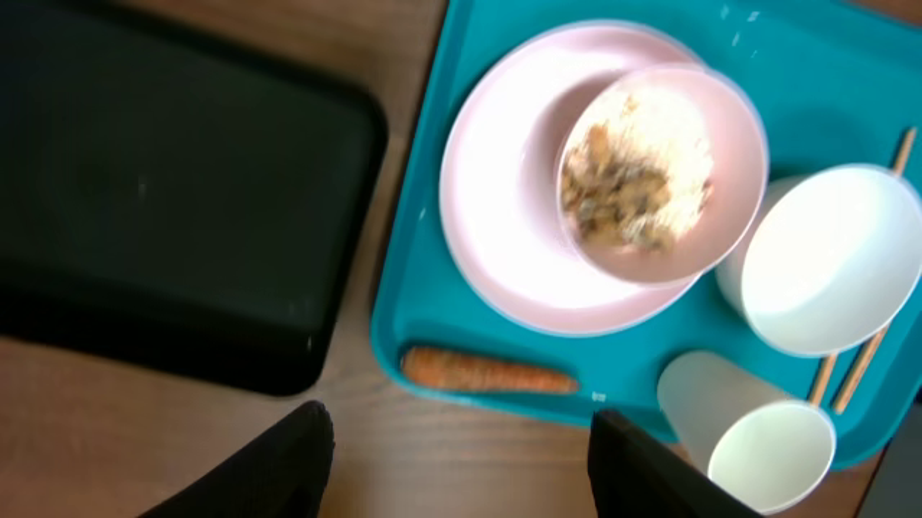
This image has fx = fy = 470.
Question: Laying a cloth over one half of the frame, left or right, which half leaves the white cup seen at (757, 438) uncovered?
Answer: left

Question: Would a small leftward shift of the gripper, as seen by the wrist camera, take it toward or away from the white cup?
Answer: away from

